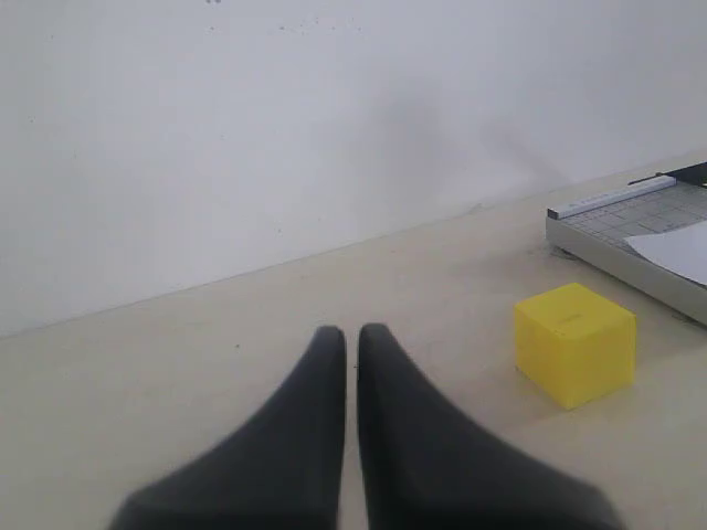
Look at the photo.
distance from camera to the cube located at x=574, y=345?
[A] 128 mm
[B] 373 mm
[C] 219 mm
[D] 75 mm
B
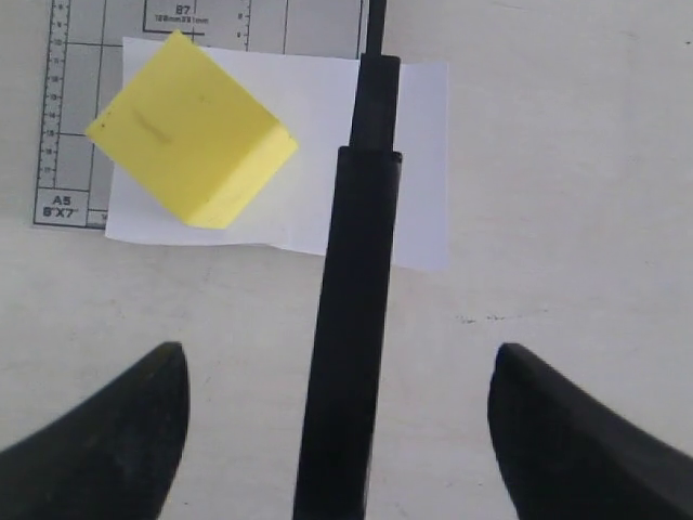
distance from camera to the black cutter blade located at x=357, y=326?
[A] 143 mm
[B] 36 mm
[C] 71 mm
A
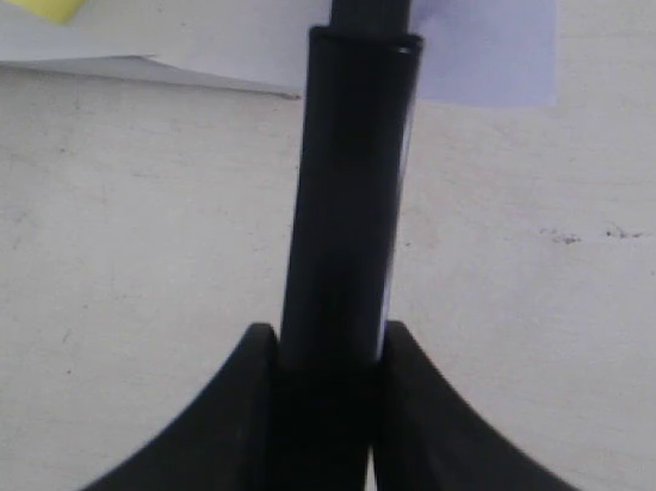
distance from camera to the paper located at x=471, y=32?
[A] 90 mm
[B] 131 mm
B
